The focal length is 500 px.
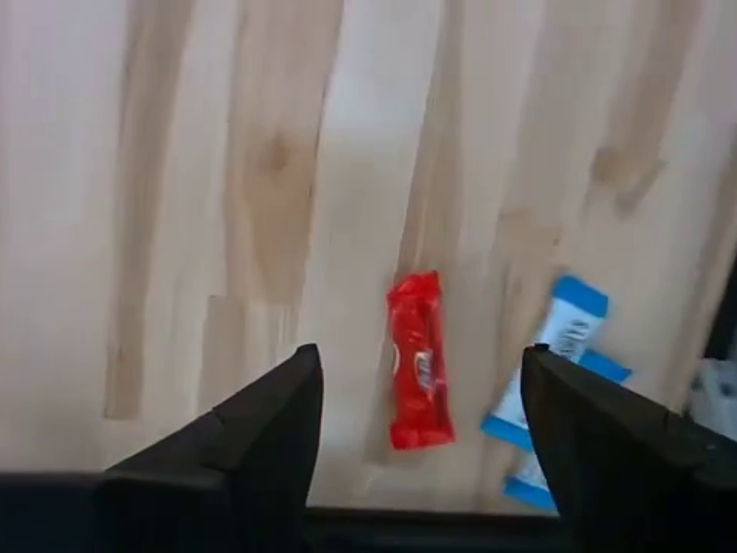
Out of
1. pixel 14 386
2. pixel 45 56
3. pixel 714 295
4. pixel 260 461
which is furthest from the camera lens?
pixel 714 295

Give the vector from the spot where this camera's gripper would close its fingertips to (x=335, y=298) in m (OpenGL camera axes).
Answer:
(-0.028, 0.009, -0.134)

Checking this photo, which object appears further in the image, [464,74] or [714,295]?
[714,295]

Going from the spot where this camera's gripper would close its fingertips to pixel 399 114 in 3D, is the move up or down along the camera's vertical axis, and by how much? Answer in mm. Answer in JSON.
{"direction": "up", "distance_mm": 93}

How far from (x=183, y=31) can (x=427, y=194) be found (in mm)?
125

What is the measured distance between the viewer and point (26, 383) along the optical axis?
23.2 centimetres

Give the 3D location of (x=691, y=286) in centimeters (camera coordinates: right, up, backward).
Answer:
(17.8, -0.6, -26.8)

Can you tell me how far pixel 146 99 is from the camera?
21.0 cm

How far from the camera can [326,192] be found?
22.9 centimetres

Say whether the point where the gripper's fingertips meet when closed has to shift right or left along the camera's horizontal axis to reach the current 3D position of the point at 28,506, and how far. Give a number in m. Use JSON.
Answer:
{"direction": "left", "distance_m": 0.037}

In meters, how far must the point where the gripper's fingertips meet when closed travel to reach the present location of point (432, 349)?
0.137

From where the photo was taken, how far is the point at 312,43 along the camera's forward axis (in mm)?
213

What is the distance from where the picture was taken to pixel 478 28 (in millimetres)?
220

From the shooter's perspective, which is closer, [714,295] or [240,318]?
[240,318]

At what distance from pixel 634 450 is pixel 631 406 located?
0.011 metres

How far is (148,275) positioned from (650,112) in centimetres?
25.2

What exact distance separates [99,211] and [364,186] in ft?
0.384

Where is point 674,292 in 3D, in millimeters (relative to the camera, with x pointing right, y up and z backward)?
(168, -9, -268)

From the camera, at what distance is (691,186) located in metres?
0.253

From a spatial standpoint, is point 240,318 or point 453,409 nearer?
point 240,318

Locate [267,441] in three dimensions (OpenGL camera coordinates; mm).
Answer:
(-14, -23, -70)

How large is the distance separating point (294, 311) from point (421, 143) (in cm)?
9.9

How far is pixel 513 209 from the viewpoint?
0.243 m

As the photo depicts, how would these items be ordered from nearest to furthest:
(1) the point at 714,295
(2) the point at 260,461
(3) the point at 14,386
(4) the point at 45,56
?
(2) the point at 260,461 < (4) the point at 45,56 < (3) the point at 14,386 < (1) the point at 714,295

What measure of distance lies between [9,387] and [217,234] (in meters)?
0.121

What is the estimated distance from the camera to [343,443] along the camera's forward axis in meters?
0.263

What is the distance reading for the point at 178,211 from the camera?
223mm
